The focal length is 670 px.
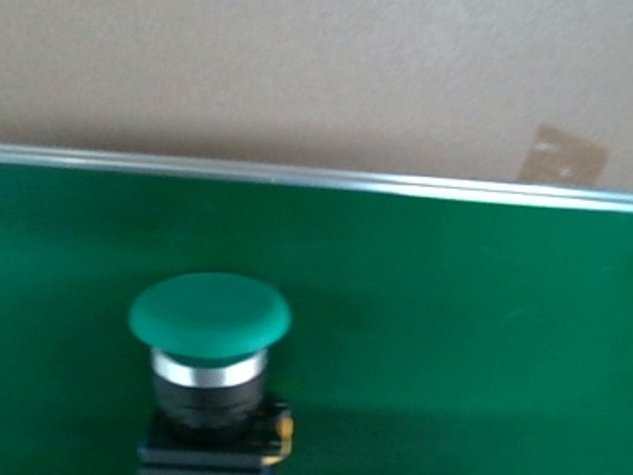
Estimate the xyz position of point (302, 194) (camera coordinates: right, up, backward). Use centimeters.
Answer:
(-0.3, 1.1, -17.9)

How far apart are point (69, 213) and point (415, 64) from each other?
0.418 feet

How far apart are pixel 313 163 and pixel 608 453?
14.0 cm

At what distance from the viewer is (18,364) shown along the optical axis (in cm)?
19.0

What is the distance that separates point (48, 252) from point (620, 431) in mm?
175

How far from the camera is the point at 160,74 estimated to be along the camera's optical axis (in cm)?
23.8

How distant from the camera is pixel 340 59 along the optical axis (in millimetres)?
237

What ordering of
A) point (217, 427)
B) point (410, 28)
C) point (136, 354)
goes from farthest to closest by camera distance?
point (410, 28)
point (136, 354)
point (217, 427)

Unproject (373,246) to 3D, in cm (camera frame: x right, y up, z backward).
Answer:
(1.6, -0.3, -18.3)

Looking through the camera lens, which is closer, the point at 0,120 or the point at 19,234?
the point at 19,234

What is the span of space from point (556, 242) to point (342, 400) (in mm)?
76

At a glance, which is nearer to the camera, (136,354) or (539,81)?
(136,354)

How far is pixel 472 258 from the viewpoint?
0.184 metres

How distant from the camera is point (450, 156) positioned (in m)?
0.245

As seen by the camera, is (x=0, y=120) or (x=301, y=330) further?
(x=0, y=120)

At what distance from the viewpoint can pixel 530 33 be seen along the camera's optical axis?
0.766 ft

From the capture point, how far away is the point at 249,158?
24.5 centimetres

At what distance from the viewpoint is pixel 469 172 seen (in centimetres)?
24.6

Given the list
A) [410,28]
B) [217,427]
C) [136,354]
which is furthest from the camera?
[410,28]

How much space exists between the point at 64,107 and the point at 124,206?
81 mm

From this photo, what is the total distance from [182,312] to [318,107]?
0.102 m

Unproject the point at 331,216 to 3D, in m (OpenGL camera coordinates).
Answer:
(0.004, 0.005, -0.180)

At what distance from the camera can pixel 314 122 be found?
0.794 ft
